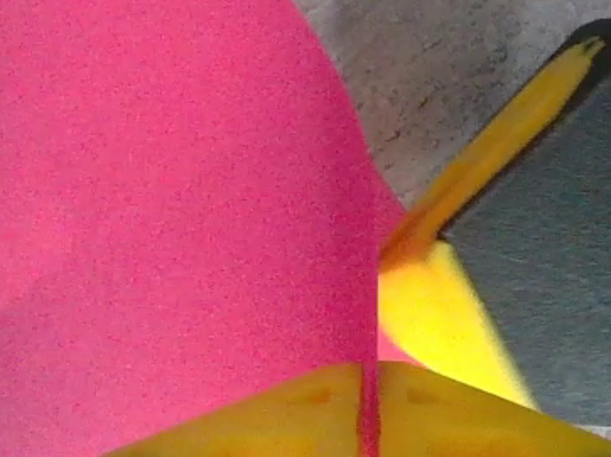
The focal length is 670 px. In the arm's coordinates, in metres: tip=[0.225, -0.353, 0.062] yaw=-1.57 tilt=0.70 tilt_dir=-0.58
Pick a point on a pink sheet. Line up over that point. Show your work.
Pink sheet: at (100, 221)
Spot straight below the gripper: (274, 348)
Gap right in the image ≈ -0.034 m
Gap up in the image ≈ 0.025 m
Image right, in the arm's axes = (cos(yaw), sin(yaw)) = (cos(-1.57), sin(-1.57)) = (0.001, -1.000)
Image up, in the arm's axes = (-sin(yaw), cos(yaw)) = (1.000, 0.001)
Move = gap right · image right + gap up · image up = -0.034 · (0.001, -1.000) + 0.025 · (1.000, 0.001) = (0.025, 0.034) m
Goal = tip + move = (0.225, -0.353) + (0.025, 0.034) = (0.250, -0.319) m
Length of the move = √(0.025² + 0.034²) = 0.042 m
Already lined up (within 0.02 m)? 0.042 ≥ 0.02, so no
